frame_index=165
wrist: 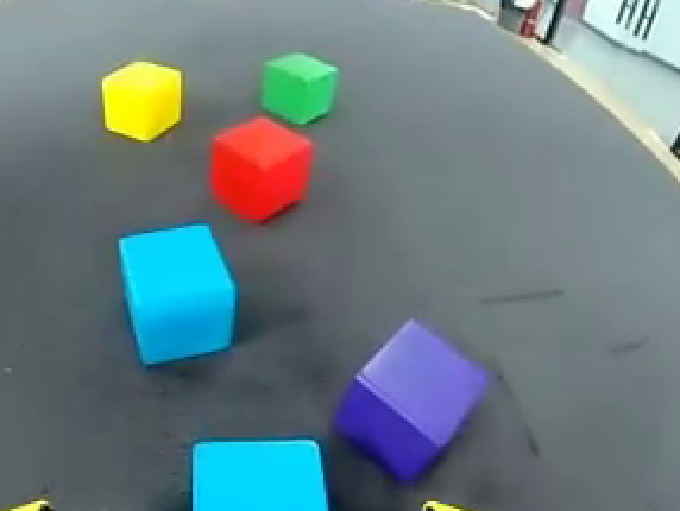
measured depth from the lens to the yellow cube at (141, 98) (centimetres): 22.8
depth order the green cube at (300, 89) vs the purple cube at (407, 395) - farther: green cube
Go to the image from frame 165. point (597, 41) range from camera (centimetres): 363.5
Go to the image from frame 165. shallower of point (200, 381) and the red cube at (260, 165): point (200, 381)
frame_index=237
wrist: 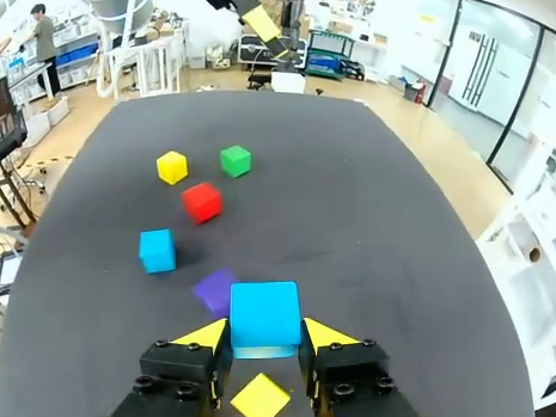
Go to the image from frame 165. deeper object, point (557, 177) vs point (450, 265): point (557, 177)
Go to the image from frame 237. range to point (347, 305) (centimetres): 23.2
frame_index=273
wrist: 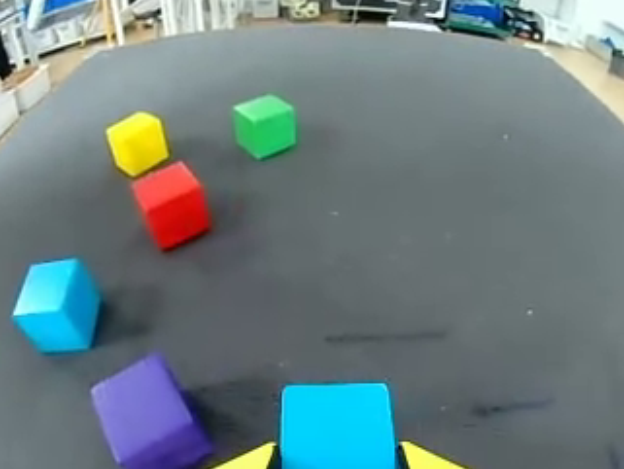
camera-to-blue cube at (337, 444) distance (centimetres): 9.5
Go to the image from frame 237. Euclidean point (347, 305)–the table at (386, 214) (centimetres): 16.0
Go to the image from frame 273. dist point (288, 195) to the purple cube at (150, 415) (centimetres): 15.3
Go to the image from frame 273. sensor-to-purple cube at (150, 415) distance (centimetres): 11.4
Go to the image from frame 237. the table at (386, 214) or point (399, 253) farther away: table at (386, 214)
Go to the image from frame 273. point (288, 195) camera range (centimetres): 23.9
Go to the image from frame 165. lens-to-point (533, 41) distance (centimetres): 405.0
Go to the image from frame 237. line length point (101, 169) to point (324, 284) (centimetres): 37.4
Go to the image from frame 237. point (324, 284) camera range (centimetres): 24.6
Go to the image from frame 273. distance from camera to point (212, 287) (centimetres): 19.1
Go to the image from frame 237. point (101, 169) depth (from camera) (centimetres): 33.4
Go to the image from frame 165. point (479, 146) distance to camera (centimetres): 31.0
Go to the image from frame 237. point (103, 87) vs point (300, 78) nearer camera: point (300, 78)
